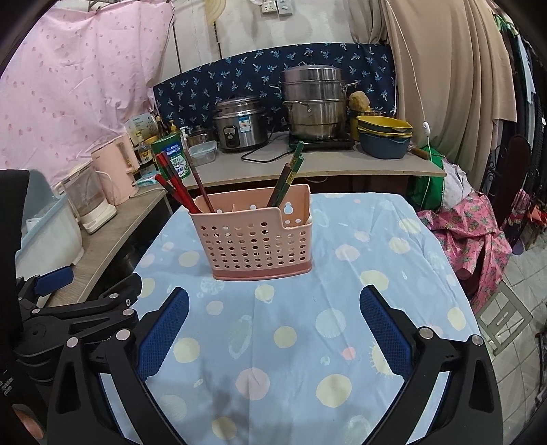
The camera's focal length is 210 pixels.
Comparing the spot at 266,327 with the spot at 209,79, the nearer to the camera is the spot at 266,327.
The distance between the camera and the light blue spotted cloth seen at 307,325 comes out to 291 millimeters.
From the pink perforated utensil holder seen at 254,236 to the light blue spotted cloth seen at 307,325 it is 156 millimeters.
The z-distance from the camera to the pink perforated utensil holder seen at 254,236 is 318 millimeters.
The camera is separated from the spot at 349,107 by 838 millimeters.
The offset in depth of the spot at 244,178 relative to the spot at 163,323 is 614 millimeters.
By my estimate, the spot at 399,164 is 667 millimeters from the camera.
